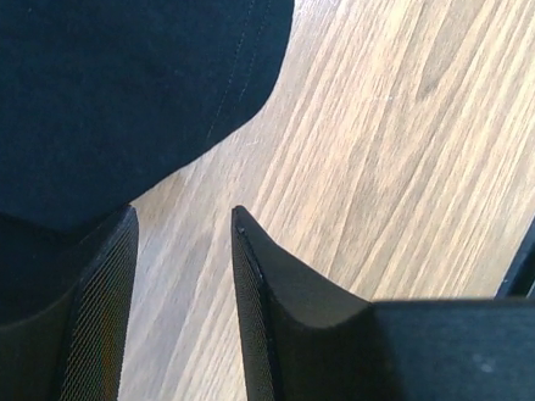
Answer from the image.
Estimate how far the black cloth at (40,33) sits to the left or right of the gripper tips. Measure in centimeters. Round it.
Left by 4 centimeters
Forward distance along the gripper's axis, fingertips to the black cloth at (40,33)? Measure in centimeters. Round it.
3 centimeters
